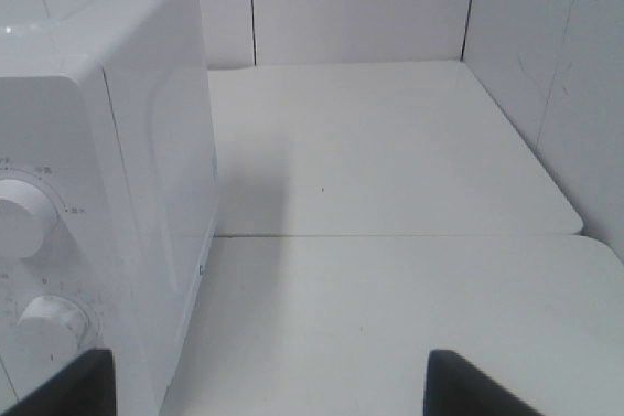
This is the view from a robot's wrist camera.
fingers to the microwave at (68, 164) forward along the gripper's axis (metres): 0.17
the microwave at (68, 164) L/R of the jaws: left
